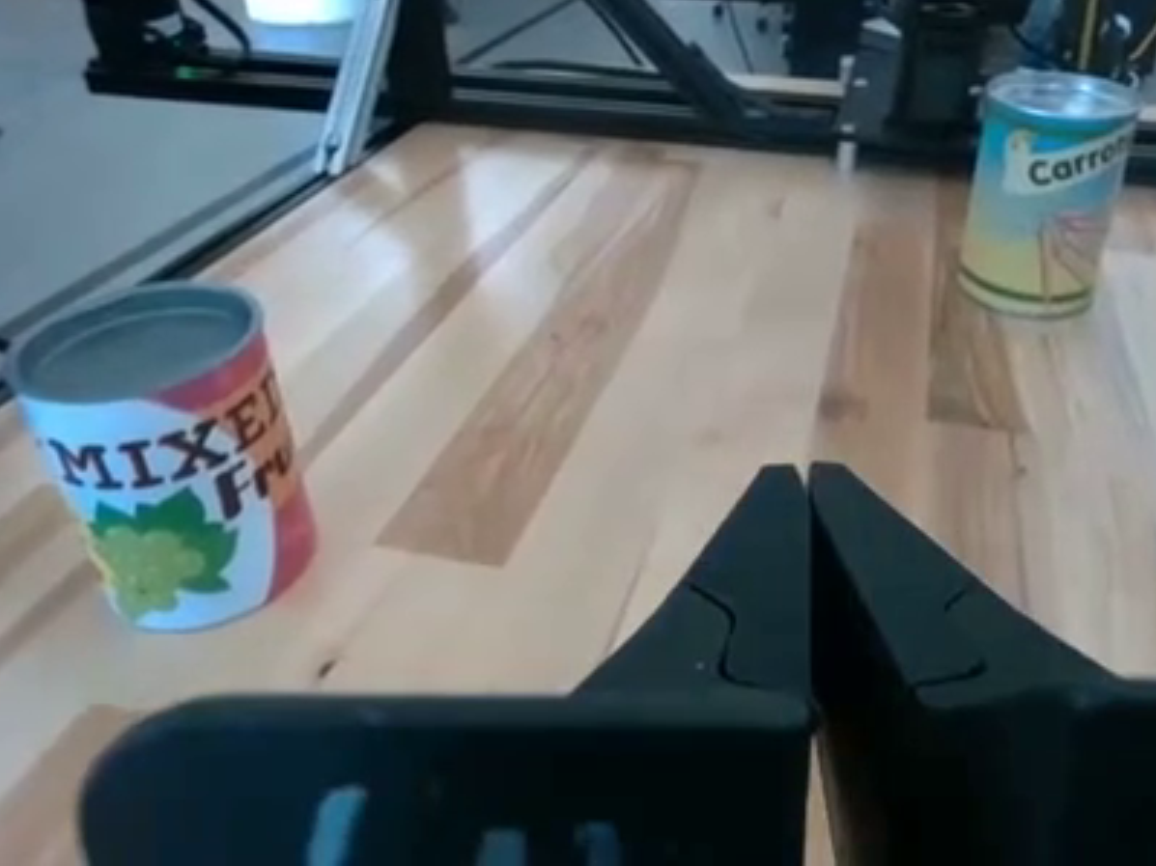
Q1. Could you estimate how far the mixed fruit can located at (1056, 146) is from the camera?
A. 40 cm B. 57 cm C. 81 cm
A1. A. 40 cm

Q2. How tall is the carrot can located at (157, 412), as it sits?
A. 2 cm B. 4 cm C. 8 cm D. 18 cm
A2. C. 8 cm

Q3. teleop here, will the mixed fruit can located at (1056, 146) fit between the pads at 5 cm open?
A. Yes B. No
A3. B. No

